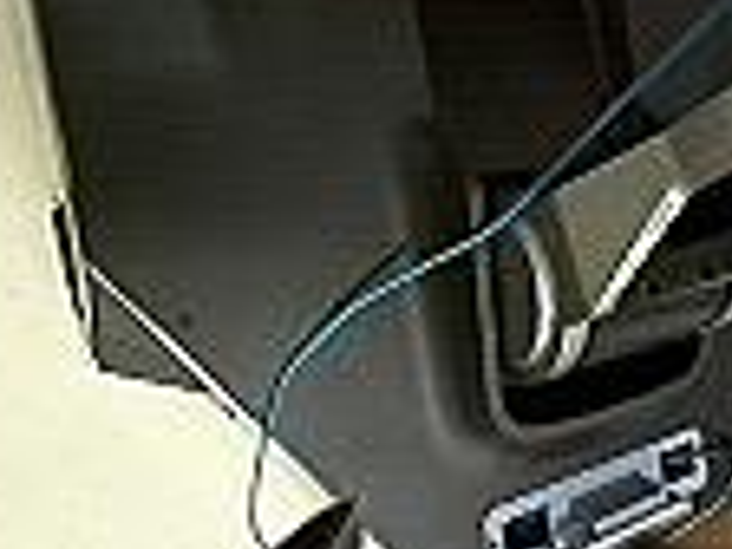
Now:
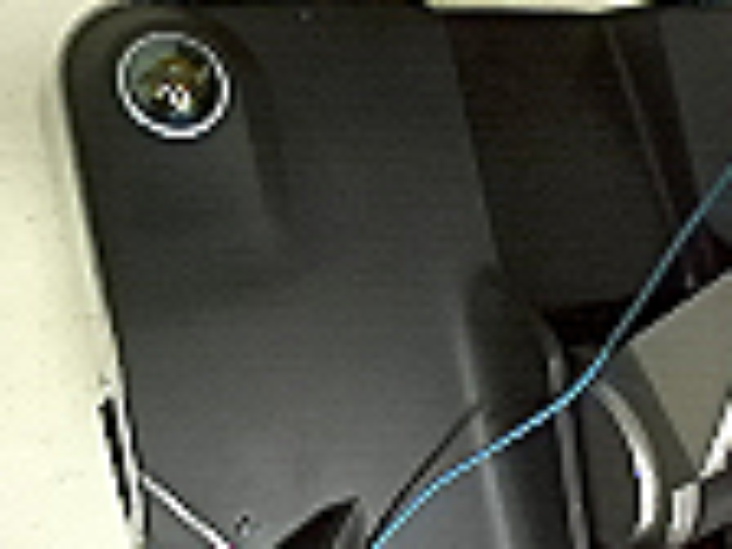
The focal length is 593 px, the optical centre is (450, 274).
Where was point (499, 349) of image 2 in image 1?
[428, 190]
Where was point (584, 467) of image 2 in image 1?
[496, 294]
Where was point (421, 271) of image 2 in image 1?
[359, 113]
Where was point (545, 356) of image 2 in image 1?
[467, 192]
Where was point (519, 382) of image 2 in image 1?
[444, 219]
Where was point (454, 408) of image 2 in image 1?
[383, 244]
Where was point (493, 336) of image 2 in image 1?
[423, 178]
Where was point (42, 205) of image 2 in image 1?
[5, 63]
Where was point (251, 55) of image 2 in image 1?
out of view
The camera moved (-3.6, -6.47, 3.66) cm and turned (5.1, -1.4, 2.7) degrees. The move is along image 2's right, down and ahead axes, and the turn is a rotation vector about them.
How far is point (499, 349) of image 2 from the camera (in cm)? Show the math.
In image 1: (428, 190)
Lens distortion: small
Corrected for the turn = (428, 190) rotated by (-5.1, 1.4, -2.7) degrees = (440, 244)
Shift in y = 244 - 349 = -105 px
Pixels from centre = 244 - 274 = -30 px
Depth = (focal length · move down - pixels from centre · move ahead) / shift = (593 · (-6.47) - (-30) · 3.66) / (-105) = (-3836.71 - (-109.8)) / (-105) = -3726.91 / (-105) = 35.5 cm
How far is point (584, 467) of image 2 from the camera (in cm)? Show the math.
In image 1: (496, 294)
Lens distortion: small
Corrected for the turn = (496, 294) rotated by (-5.1, 1.4, -2.7) degrees = (513, 345)
Shift in y = 345 - 467 = -122 px
Pixels from centre = 345 - 274 = 71 px
Depth = (focal length · move down - pixels from centre · move ahead) / shift = (593 · (-6.47) - 71 · 3.66) / (-122) = (-3836.71 - 259.86) / (-122) = -4096.57 / (-122) = 33.6 cm
